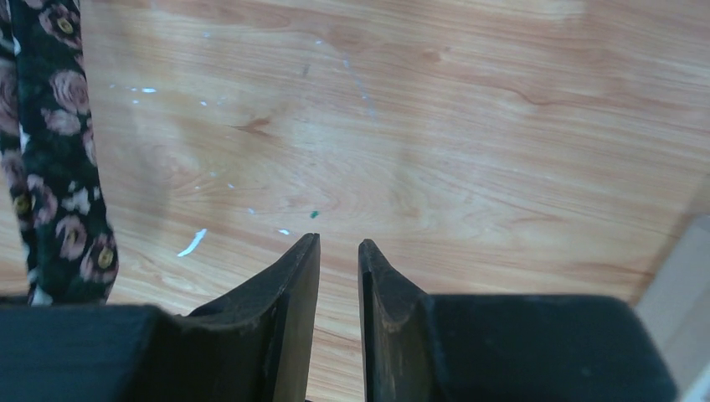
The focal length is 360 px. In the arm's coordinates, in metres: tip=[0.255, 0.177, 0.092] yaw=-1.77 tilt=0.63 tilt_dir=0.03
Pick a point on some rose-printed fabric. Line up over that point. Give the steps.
Rose-printed fabric: pixel (48, 151)
Where the gripper would land: (364, 195)
Offset right in the image ≈ -0.141 m
Offset up in the image ≈ 0.036 m
Image right, in the arm's axes = (cos(yaw), sin(yaw)) = (cos(-1.77), sin(-1.77)) = (-0.198, -0.980)
Image up, in the arm's axes = (-sin(yaw), cos(yaw)) = (0.980, -0.198)
Move = offset right * image right + offset up * image up = -0.141 * (-0.198, -0.980) + 0.036 * (0.980, -0.198) = (0.063, 0.131) m
Target = tip + move = (0.255, 0.177) + (0.063, 0.131) = (0.318, 0.308) m
Length of the move = sqrt(0.063^2 + 0.131^2) = 0.145 m
Lined up before the move (within 0.02 m)? 0.145 >= 0.02, so no
